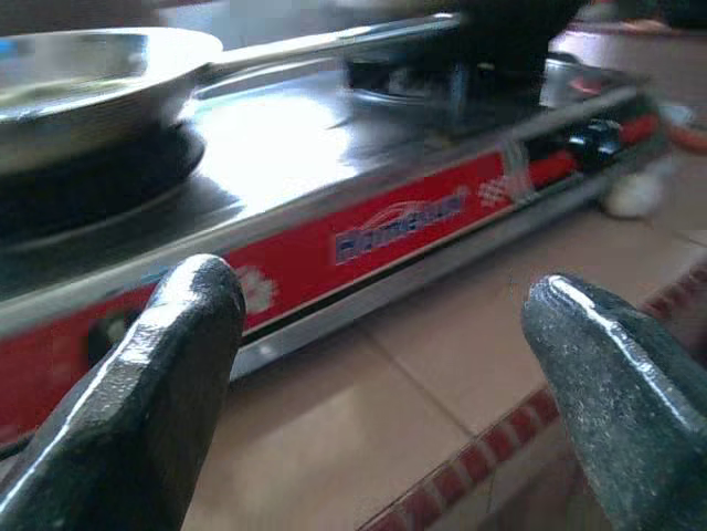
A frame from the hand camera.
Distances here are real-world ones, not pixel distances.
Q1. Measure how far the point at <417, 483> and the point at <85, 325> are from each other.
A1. 18.0 cm

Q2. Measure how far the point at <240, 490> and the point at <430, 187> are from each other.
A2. 20.8 cm

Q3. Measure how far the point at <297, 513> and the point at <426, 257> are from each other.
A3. 17.2 cm

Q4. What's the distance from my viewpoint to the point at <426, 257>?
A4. 30.5 cm

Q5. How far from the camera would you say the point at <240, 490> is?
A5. 22.7 cm

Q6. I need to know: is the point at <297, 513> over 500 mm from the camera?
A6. no

